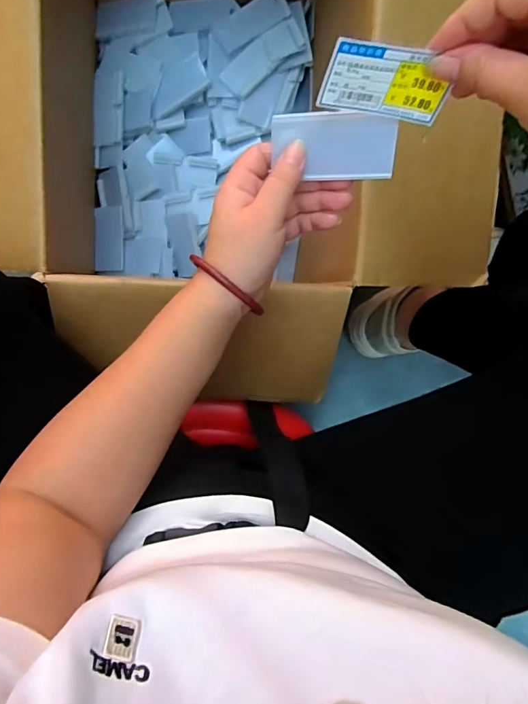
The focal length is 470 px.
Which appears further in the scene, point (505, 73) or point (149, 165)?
point (149, 165)

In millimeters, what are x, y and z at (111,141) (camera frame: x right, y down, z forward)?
(-198, -268, 567)

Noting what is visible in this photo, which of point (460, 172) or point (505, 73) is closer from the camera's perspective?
point (505, 73)

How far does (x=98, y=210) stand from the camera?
58.0cm

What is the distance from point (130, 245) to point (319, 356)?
292 mm

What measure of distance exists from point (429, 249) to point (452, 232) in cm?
3.0

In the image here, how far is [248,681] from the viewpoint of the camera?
0.177 m

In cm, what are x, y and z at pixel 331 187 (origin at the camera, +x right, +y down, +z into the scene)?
(4.4, -11.7, 34.3)

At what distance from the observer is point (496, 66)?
0.839 ft

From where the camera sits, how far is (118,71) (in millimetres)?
552

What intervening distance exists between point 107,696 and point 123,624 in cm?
2.5

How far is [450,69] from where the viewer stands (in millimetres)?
275

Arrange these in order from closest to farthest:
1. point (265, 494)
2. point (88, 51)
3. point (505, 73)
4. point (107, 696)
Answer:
point (107, 696)
point (505, 73)
point (265, 494)
point (88, 51)

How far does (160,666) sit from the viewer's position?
6.72 inches

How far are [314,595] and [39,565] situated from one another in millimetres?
149

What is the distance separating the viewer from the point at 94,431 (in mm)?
289

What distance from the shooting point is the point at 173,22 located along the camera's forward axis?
1.839 feet

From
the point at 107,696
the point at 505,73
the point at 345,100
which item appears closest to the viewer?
the point at 107,696

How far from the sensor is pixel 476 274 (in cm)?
48.0

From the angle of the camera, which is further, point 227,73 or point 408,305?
point 408,305

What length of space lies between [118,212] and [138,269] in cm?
7.6

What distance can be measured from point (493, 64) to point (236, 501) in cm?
30.6

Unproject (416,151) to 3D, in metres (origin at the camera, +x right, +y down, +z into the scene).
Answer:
(0.126, -0.176, 0.433)
